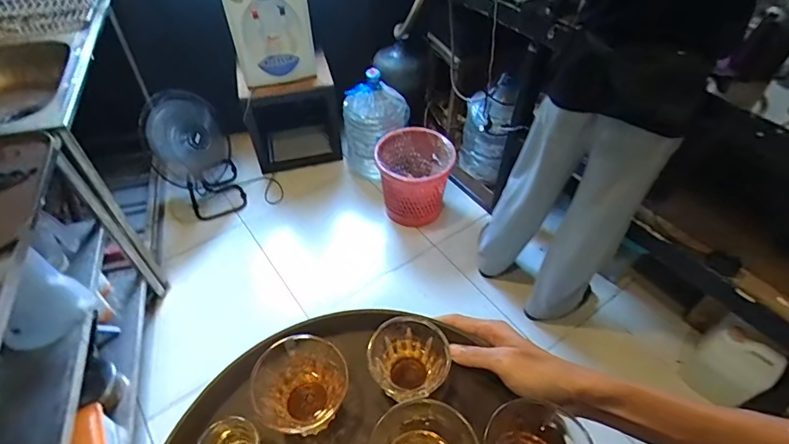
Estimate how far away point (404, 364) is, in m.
0.365
